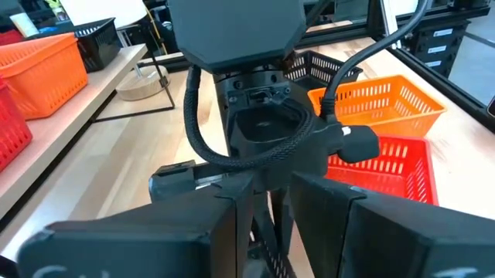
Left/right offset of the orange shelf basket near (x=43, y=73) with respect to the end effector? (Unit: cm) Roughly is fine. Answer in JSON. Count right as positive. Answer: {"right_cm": -24}
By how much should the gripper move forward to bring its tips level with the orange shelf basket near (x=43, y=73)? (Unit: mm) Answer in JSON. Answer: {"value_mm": 183}
